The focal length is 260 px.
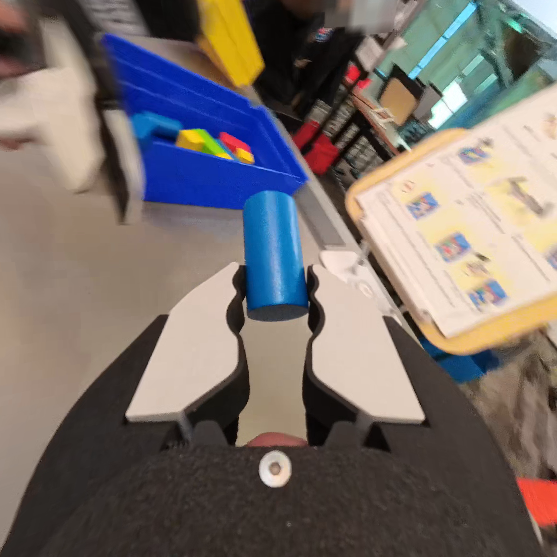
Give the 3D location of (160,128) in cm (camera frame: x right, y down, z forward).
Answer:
(-19.9, -25.1, 45.0)

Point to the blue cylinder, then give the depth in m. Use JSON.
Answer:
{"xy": [273, 259], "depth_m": 0.118}

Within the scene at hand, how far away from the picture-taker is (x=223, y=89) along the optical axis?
19.22 inches

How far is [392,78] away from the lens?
2418 millimetres

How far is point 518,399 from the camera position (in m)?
2.617

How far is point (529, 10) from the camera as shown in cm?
362.3

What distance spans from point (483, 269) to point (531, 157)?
19.1 cm

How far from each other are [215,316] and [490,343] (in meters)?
0.445

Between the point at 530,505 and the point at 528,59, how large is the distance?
606.2 centimetres

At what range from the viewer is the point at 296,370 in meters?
0.367

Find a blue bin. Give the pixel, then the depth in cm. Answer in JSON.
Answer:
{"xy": [209, 165], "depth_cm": 35.6}

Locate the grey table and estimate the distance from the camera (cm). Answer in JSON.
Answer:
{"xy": [33, 279], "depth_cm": 24.7}

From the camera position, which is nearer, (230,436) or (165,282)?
(230,436)

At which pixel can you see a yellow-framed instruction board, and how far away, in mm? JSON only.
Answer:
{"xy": [472, 219], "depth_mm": 417}

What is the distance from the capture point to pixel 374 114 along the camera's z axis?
8.074 feet

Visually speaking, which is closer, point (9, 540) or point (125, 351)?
point (9, 540)

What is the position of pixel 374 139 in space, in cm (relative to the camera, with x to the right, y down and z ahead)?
(86.9, -126.1, 243.8)

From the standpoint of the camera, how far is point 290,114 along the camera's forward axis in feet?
4.226

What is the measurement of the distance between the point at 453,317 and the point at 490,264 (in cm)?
9.7

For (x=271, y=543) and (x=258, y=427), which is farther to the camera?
(x=258, y=427)

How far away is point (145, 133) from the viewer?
40.7 centimetres
